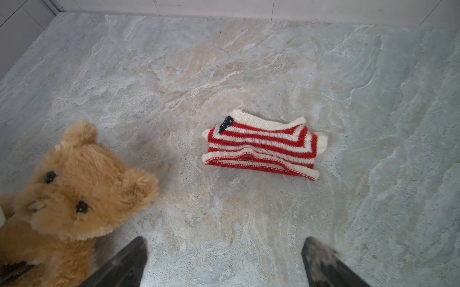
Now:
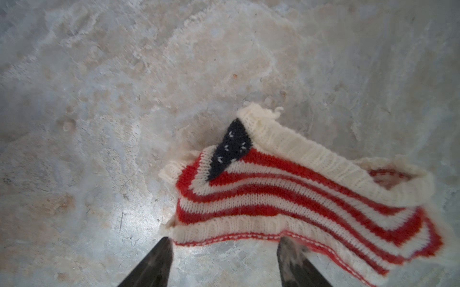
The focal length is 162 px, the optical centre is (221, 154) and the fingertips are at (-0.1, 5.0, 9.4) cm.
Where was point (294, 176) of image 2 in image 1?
[253, 131]
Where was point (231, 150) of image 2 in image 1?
[226, 122]
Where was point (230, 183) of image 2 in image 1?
[227, 134]
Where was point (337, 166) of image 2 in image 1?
[270, 124]
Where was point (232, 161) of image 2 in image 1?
[227, 126]
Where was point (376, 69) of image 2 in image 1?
[283, 97]
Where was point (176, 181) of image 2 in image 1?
[208, 134]
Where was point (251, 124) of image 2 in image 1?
[234, 116]
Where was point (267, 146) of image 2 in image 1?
[241, 122]
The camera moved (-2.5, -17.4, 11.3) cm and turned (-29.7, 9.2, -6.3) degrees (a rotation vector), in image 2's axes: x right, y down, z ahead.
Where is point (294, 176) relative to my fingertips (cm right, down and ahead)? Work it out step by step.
Same point in image 1: (253, 131)
Lens distortion: small
With the camera's turn undone = (253, 131) rotated by (29.7, -9.2, 6.3) degrees = (239, 34)
Shift in y = 34 - 176 = -142 px
Pixels from centre = 34 - 154 = -120 px
Depth = (focal length × move down - pixels from centre × move ahead) / shift = (162 × (-17.4) - (-120) × 11.3) / (-142) = (-2818.8 - (-1356)) / (-142) = -1462.8 / (-142) = 10.3 cm
Right of the camera = (x - centre x) × depth / focal length = (294 - 221) × 10.3 / 162 = 4.6 cm
Down from the camera = (y - centre y) × depth / focal length = (176 - 154) × 10.3 / 162 = 1.4 cm
Offset = (right, down, depth) - fingertips = (4.6, 1.4, 10.3) - (-0.1, 5.0, 9.4) = (4.7, -3.6, 0.9) cm
Is that point where the fingertips would close? no
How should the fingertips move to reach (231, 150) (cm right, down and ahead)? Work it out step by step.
Same point in image 1: (226, 122)
Lens distortion: small
With the camera's turn undone = (226, 122) rotated by (29.7, -9.2, 6.3) degrees = (207, 13)
Shift in y = 13 - 150 = -137 px
Pixels from centre = 13 - 154 = -141 px
Depth = (focal length × move down - pixels from centre × move ahead) / shift = (162 × (-17.4) - (-141) × 11.3) / (-137) = (-2818.8 - (-1593.3)) / (-137) = -1225.5 / (-137) = 8.9 cm
Right of the camera = (x - centre x) × depth / focal length = (231 - 221) × 8.9 / 162 = 0.5 cm
Down from the camera = (y - centre y) × depth / focal length = (150 - 154) × 8.9 / 162 = -0.2 cm
Offset = (right, down, depth) - fingertips = (0.5, -0.2, 8.9) - (-0.1, 5.0, 9.4) = (0.6, -5.2, -0.5) cm
Is that point where the fingertips would close? no
